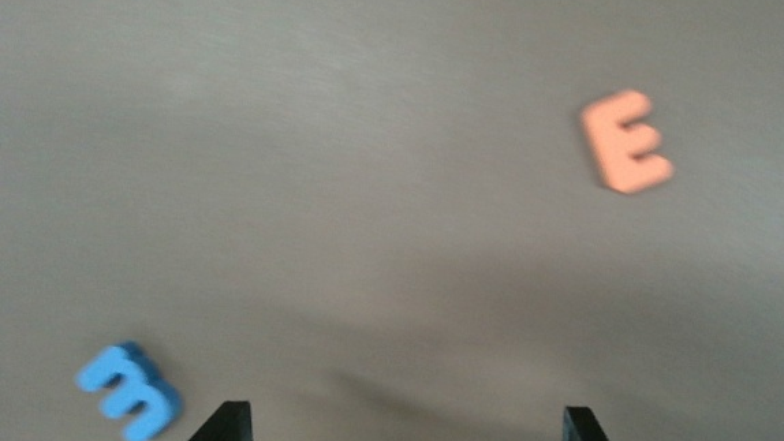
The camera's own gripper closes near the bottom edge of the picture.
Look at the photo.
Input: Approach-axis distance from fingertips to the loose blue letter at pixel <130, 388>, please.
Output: ~1.6 inches.
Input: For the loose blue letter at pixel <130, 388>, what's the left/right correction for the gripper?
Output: Left: 4.4 inches.
